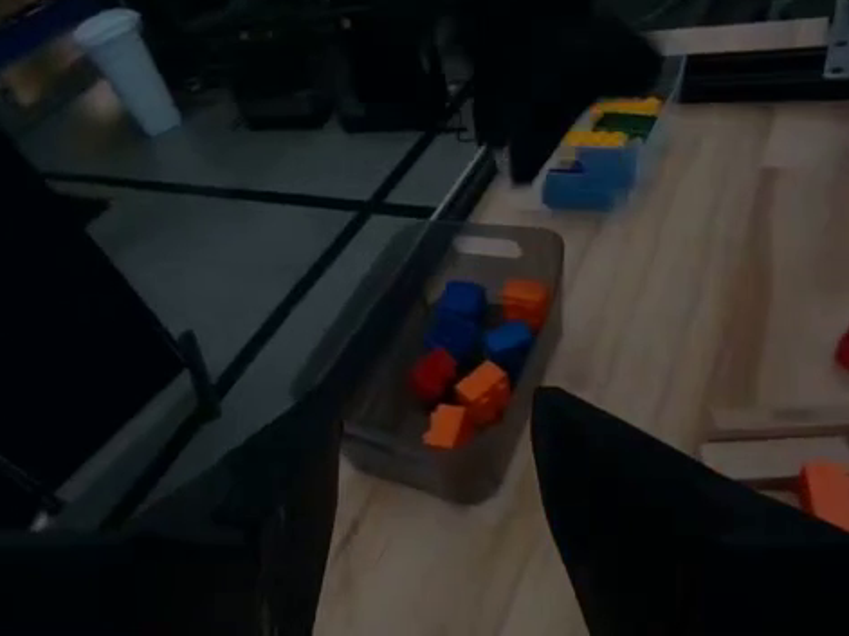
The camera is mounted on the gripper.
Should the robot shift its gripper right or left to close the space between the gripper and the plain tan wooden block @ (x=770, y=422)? right
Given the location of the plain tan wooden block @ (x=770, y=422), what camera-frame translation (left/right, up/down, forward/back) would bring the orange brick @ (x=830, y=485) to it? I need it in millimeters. left: 5, up: 25, forward: 40
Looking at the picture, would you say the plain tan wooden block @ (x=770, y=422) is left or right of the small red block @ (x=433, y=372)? right
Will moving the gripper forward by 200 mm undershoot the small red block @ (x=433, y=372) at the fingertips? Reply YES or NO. YES
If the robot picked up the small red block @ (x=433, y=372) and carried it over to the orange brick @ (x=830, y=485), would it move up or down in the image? down
